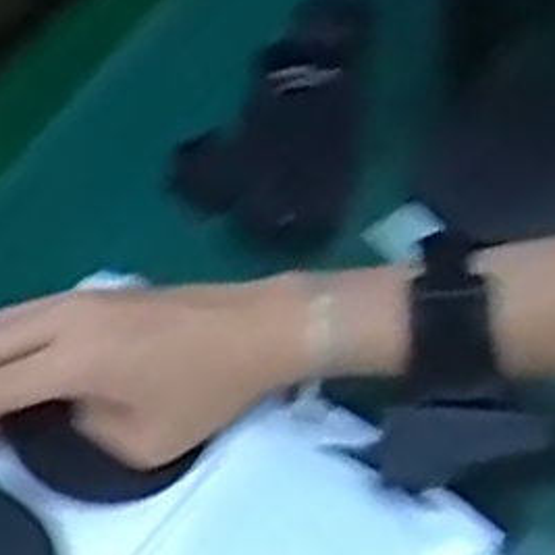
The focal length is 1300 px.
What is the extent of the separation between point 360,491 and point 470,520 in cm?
4.5

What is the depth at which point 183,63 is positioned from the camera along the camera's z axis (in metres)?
0.674

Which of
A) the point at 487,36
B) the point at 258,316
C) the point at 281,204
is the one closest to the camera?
the point at 258,316

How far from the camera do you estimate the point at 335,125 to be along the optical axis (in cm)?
67.9

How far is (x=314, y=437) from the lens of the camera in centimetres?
53.9

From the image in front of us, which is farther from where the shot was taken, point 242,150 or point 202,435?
point 242,150

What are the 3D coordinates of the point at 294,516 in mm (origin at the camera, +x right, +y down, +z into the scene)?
(7, 97, 523)

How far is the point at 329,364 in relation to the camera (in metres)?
0.530

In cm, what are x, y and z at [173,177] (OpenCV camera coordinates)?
(-5.0, -4.8, 63.5)

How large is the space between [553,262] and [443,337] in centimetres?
5.2

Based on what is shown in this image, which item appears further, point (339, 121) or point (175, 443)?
point (339, 121)

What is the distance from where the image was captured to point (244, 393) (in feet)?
1.740

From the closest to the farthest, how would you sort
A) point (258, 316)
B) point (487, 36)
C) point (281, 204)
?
point (258, 316) → point (281, 204) → point (487, 36)

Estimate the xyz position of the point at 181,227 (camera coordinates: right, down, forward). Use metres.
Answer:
(-0.046, -0.024, 0.626)

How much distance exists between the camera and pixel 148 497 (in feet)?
1.739

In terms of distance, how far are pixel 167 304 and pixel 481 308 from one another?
0.396ft

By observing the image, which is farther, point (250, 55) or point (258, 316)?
point (250, 55)

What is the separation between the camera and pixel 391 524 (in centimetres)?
51.9

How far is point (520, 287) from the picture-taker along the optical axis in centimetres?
52.6

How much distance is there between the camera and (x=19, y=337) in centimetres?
50.7

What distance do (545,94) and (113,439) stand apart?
37.7cm

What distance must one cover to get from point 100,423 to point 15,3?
0.954 feet

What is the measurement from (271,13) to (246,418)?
0.254 metres
